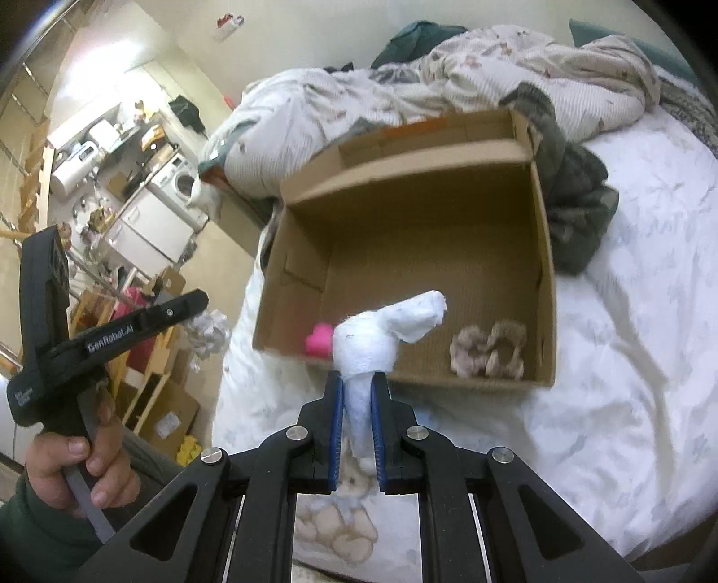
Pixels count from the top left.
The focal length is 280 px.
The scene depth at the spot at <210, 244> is 2.16 m.
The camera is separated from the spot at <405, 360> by 0.30 m.
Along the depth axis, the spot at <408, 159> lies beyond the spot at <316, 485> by 0.24 m.
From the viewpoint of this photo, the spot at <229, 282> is 1.60 m away.
